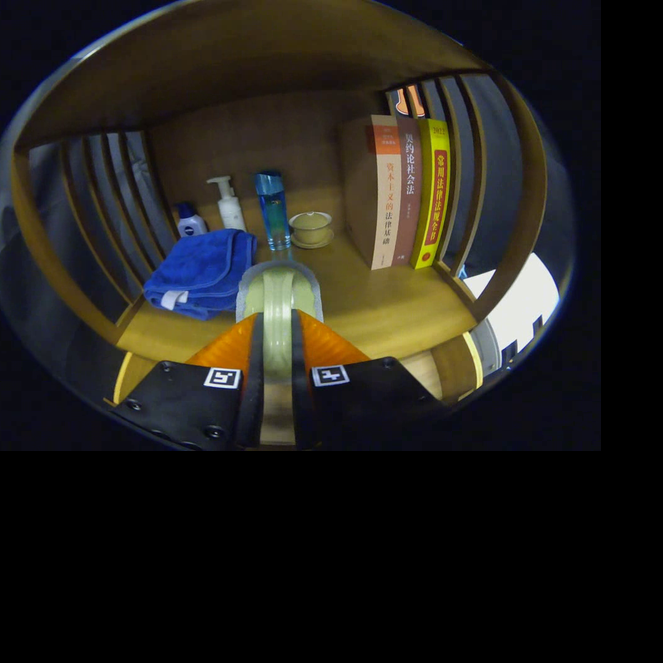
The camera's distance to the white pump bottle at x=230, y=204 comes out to 16 in.
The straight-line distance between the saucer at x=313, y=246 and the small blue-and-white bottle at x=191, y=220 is 11 in.
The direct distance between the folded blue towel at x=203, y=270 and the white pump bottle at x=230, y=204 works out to 7 in.
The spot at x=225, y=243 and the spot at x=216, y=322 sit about 6 in from each other.
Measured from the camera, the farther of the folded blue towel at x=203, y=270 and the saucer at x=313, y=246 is the saucer.
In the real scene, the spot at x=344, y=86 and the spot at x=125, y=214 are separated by 20 in, point to point.
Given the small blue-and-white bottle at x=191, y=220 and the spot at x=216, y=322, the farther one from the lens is the small blue-and-white bottle at x=191, y=220.
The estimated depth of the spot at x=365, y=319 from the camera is 9 in.
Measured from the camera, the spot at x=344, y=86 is 13 in away.
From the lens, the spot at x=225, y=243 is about 12 in away.
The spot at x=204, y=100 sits 12 in from the camera.
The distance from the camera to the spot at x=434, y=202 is 10 in.
